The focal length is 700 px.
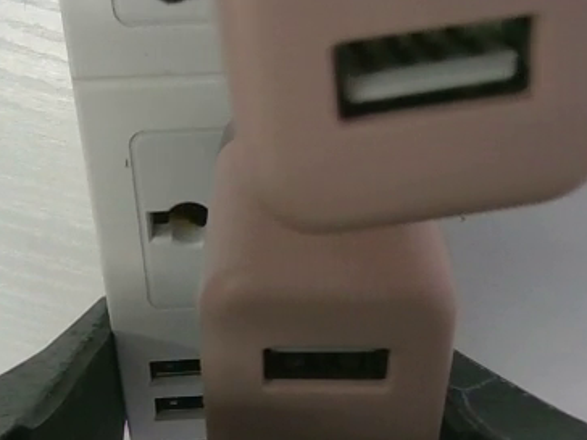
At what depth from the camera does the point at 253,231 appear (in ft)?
0.255

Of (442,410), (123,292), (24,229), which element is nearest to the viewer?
(442,410)

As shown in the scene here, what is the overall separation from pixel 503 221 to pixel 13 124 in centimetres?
11.1

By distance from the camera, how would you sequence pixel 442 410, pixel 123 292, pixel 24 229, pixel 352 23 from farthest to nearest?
pixel 24 229 > pixel 123 292 > pixel 442 410 > pixel 352 23

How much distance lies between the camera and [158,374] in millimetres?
126

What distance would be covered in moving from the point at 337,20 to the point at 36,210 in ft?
0.415

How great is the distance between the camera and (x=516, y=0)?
0.046 metres

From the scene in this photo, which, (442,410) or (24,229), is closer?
(442,410)

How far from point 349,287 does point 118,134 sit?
0.046m

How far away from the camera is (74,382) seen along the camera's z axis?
0.305 ft

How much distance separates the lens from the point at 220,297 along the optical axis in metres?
0.077

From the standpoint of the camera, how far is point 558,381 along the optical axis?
0.178 metres

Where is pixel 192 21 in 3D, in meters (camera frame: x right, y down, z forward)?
(-0.014, -0.028, 0.097)

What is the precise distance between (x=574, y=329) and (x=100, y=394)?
11.8cm

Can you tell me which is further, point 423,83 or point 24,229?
point 24,229

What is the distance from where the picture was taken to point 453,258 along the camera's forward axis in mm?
163

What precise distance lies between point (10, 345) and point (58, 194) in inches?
1.73

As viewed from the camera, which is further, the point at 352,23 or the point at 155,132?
the point at 155,132

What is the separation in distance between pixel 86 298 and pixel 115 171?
0.069m

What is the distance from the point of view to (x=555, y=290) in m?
0.168

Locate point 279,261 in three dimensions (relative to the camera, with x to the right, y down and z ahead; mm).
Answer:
(-2, 5, 76)

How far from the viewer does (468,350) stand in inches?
6.83

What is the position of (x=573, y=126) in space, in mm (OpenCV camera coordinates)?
(20, -7, 50)
